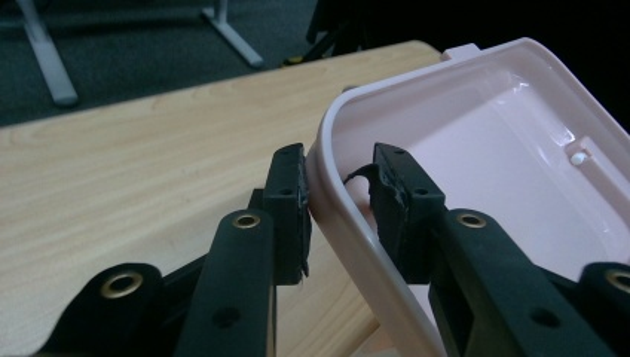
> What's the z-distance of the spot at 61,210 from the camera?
22.3 centimetres
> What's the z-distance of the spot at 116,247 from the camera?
21.7 centimetres
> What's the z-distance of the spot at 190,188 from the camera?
26.2 centimetres
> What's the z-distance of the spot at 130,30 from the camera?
144.1 centimetres
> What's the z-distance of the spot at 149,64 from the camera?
132.8 centimetres
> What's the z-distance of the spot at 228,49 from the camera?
153.9 centimetres
